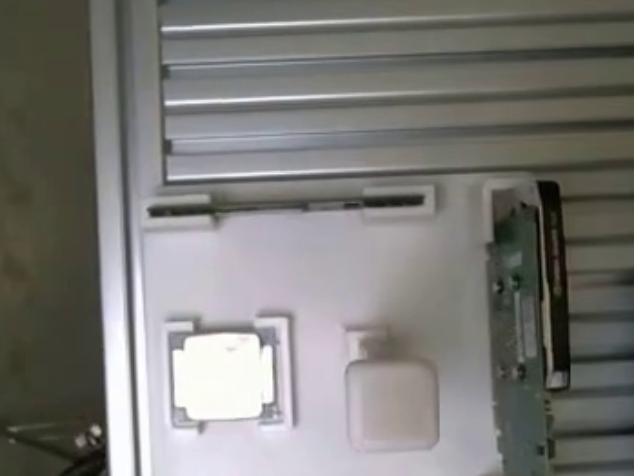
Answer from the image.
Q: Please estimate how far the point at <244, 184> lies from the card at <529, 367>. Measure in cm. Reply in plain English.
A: That's roughly 17 cm.
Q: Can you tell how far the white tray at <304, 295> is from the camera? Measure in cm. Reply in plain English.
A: I'd estimate 37 cm.
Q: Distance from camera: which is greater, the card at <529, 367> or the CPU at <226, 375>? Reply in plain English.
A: I'd go with the CPU.
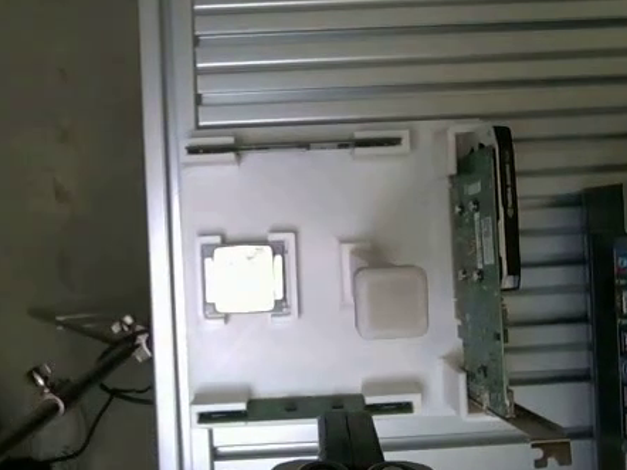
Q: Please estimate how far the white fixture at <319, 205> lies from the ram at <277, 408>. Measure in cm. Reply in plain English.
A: That's roughly 13 cm.
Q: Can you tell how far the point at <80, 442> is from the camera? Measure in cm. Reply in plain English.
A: I'd estimate 122 cm.
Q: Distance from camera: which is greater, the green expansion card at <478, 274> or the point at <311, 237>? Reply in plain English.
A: I'd go with the point at <311, 237>.
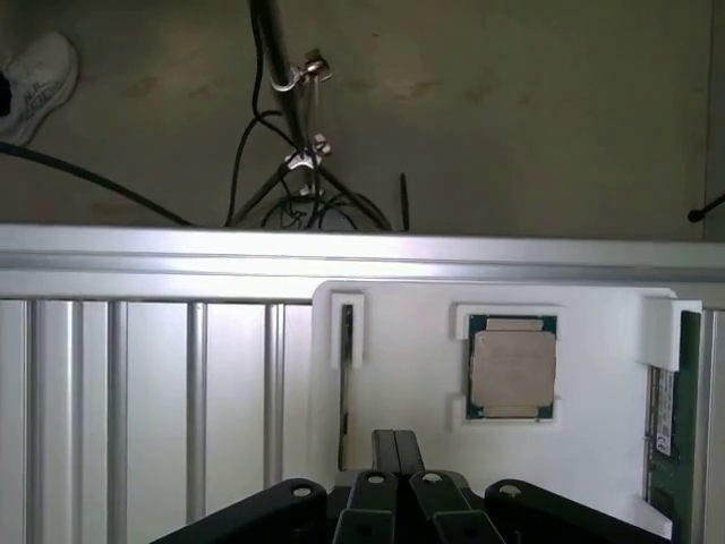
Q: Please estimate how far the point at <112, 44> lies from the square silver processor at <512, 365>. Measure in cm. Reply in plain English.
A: That's roughly 119 cm.
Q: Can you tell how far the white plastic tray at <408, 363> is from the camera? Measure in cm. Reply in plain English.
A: I'd estimate 23 cm.
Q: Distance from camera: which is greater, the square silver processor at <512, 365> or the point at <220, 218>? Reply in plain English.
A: I'd go with the point at <220, 218>.
